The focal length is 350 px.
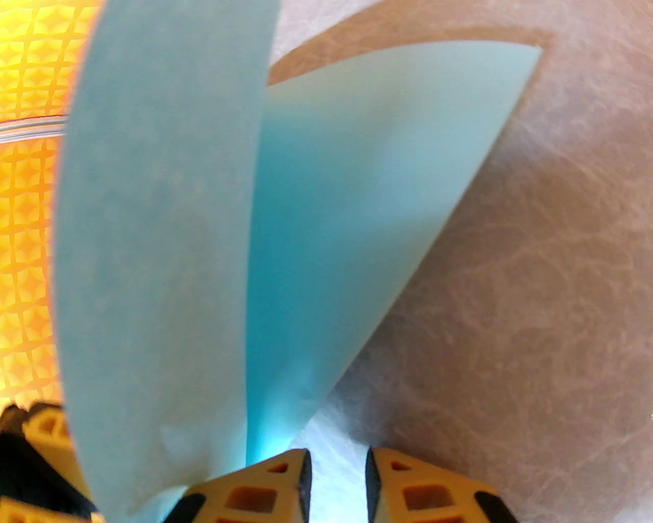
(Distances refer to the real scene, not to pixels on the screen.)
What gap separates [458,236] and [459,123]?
0.94 inches

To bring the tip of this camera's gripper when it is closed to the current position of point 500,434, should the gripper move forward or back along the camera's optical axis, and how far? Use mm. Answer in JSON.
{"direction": "back", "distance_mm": 23}

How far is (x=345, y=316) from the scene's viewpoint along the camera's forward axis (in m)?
0.088

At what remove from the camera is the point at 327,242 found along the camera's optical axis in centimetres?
8.6

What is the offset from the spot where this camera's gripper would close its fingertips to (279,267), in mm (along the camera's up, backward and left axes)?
(52, -3, 16)

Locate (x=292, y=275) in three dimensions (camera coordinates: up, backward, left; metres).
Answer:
(0.001, -0.092, 0.010)

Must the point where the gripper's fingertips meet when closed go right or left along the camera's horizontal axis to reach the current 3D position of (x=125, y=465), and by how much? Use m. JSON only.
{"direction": "left", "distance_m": 0.044}

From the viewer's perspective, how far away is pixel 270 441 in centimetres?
11.2

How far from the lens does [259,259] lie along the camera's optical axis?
0.096 meters

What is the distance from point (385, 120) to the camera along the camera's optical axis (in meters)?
0.070

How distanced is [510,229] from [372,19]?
63mm

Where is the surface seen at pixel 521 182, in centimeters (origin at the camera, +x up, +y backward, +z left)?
(1.9, -5.7, -3.7)

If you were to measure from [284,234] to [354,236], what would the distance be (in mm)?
21

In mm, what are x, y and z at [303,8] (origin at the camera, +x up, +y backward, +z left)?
(86, -81, 9)

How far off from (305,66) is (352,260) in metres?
0.059

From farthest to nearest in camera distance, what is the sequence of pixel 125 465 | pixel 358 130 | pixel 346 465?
pixel 346 465
pixel 358 130
pixel 125 465

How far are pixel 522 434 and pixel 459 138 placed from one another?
0.067m

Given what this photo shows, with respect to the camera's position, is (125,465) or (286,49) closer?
(125,465)

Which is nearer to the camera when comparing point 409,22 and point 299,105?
point 409,22

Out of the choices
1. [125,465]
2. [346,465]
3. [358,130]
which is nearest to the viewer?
[125,465]

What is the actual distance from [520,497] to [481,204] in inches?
2.90

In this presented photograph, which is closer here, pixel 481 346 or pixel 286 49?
pixel 481 346

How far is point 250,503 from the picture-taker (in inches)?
2.67

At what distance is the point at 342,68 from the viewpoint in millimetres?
76

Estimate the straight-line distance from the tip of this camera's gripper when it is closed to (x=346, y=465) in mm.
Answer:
17

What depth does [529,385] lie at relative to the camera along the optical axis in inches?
2.41

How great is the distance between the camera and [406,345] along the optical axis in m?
0.080
